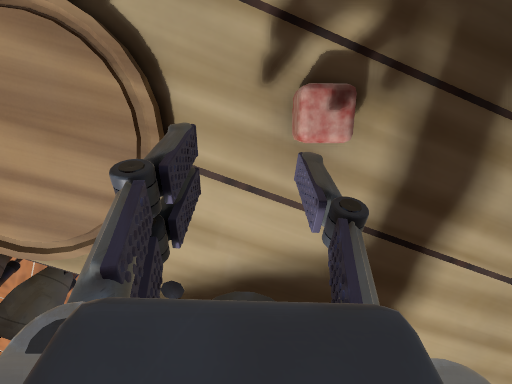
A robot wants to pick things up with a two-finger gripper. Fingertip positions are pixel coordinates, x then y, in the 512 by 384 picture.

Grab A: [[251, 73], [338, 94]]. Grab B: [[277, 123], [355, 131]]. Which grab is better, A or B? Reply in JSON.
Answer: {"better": "B", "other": "finger_hits_object"}

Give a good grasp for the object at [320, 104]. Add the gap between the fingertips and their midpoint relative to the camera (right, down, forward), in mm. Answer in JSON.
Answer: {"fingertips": [[275, 104], [359, 124]], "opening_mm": 76, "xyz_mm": [54, -68, 220]}

